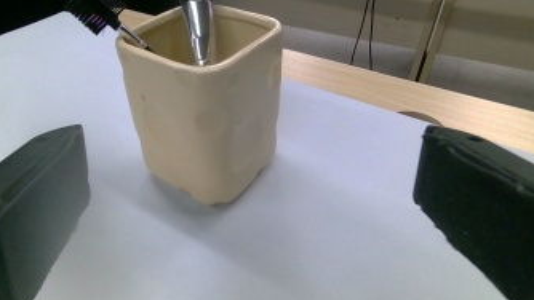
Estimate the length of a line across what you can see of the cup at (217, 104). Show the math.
Physical size ≈ 9.5 cm
Endpoints: (130, 104), (278, 104)
Apparent size = 278 − 130 = 148 px
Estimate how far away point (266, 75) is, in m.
0.20
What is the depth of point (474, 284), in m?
0.18
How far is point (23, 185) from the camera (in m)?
0.06
